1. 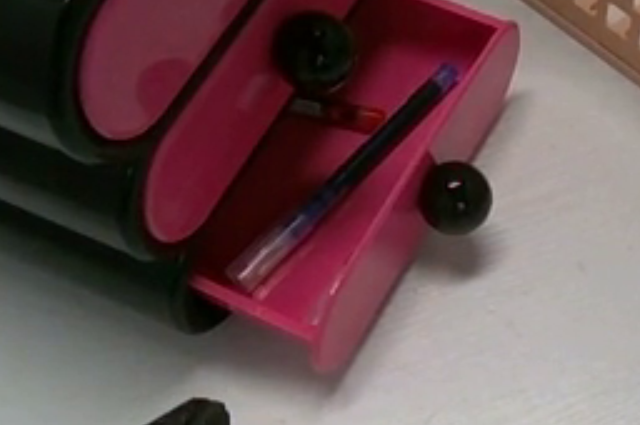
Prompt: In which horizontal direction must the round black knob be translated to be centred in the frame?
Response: left

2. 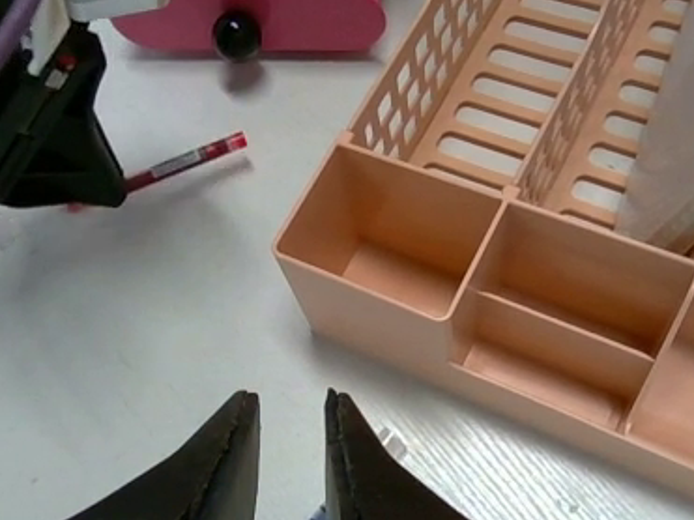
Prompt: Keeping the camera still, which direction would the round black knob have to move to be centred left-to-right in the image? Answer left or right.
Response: right

